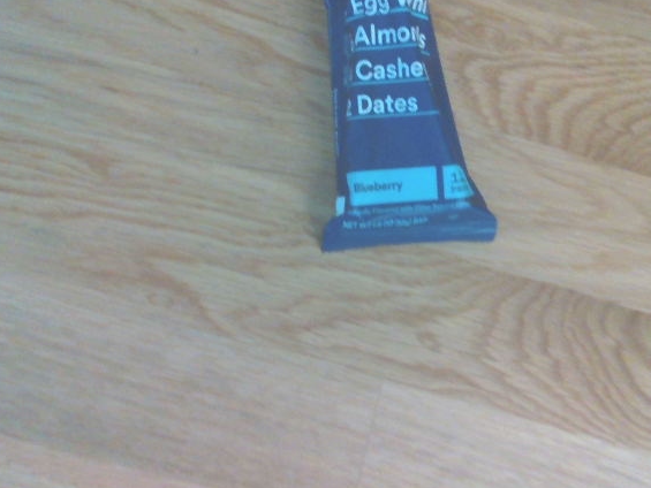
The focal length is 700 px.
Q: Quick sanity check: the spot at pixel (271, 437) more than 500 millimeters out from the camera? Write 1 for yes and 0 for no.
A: 0
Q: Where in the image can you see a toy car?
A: I don't see any toy car in this image.
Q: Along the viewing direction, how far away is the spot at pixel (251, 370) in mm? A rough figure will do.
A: about 256 millimeters
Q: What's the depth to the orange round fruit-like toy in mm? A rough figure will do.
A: I can't tell, because I don't see any orange round fruit-like toy.
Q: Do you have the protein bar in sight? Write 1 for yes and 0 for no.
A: 1
